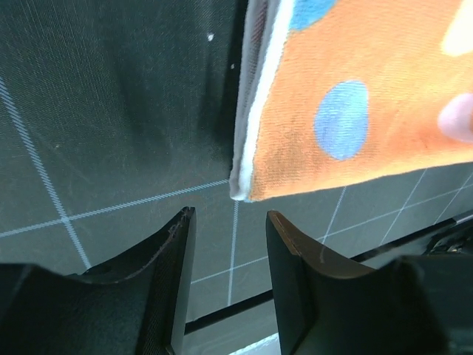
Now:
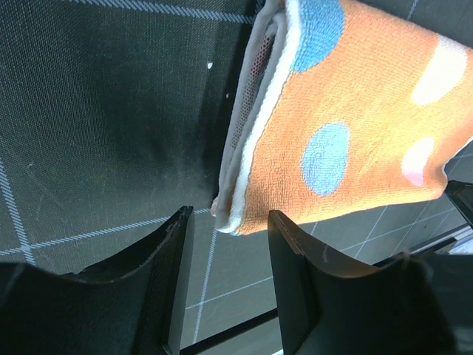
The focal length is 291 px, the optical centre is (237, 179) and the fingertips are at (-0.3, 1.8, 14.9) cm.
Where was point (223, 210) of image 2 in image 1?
[236, 179]
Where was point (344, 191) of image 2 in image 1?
[368, 154]
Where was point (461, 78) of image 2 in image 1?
out of view
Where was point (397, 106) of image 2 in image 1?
[425, 59]
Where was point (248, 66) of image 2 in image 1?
[250, 33]
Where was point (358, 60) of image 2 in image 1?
[369, 10]
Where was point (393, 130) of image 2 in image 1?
[422, 86]
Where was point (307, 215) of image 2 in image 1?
[323, 181]
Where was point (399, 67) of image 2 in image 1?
[422, 13]
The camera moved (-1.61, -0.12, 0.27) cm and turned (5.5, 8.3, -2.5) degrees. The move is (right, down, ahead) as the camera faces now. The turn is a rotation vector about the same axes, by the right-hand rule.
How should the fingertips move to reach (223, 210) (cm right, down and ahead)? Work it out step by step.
Same point in image 1: (236, 179)
Lens distortion: small
Without the rotation = (236, 179) rotated by (-5.5, -8.3, 2.5) degrees = (193, 206)
Parallax in x = 193 - 223 = -30 px
Pixels from centre = 193 - 237 = -44 px
Depth = (focal length · move right - pixels from centre · move ahead) / parallax = (291 · (-1.61) - (-44) · 0.27) / (-30) = (-468.51 - (-11.88)) / (-30) = -456.63 / (-30) = 15.2 cm
Right of the camera = (x - centre x) · depth / focal length = (223 - 237) · 15.2 / 291 = -0.7 cm
Down from the camera = (y - centre y) · depth / focal length = (210 - 179) · 15.2 / 291 = 1.6 cm
Offset = (right, down, depth) - fingertips = (-0.7, 1.6, 15.2) - (-0.3, 1.8, 14.9) = (-0.4, -0.2, 0.3) cm
Between the fingers? yes
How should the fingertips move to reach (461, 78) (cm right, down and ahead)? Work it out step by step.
Same point in image 1: out of view, so can't triangulate
Depth ≈ 18.7 cm
Right of the camera ≈ 14.6 cm
Down from the camera ≈ -6.6 cm
Offset = (right, down, depth) - fingertips = (14.6, -6.6, 18.7) - (-0.3, 1.8, 14.9) = (14.9, -8.4, 3.8) cm
Between the fingers? no
